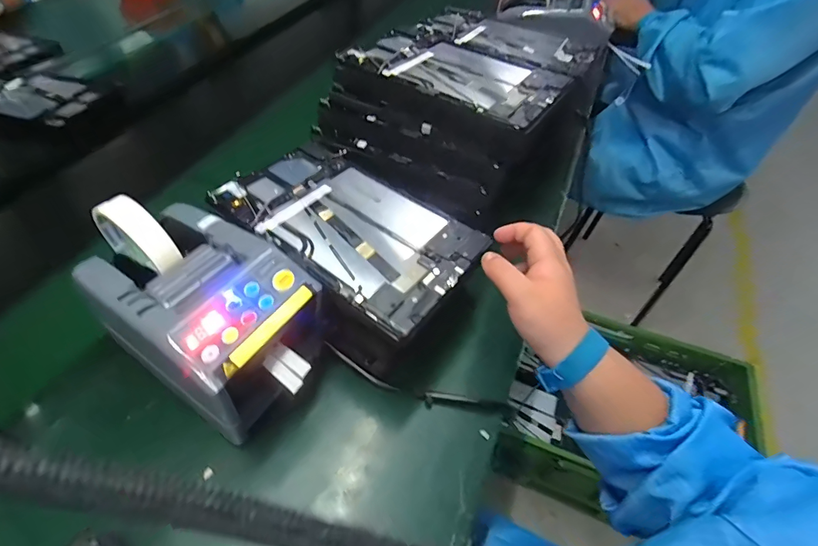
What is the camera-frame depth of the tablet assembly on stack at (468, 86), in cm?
48.8
